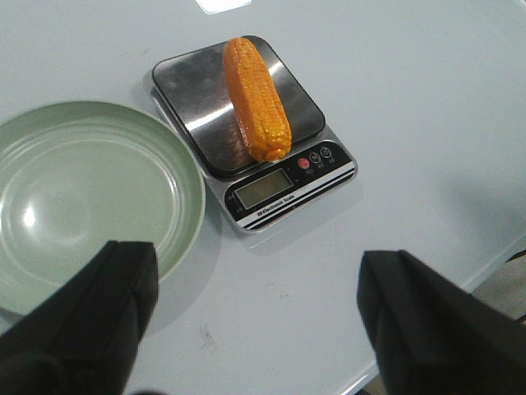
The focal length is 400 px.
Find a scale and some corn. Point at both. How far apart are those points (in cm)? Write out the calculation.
Scale: pixel (258, 192), depth ≈ 36.9 cm
Corn: pixel (258, 107), depth ≈ 34.9 cm
Offset across the image ≈ 7.5 cm
Depth offset = 36.9 − 34.9 = 2.0 cm
Straight-line distance = √(offset across the image² + depth offset²) = √(7.5² + 2.0²) = 7.8 cm
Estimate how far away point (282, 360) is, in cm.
32.8
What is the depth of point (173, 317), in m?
0.33
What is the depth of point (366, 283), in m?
0.10
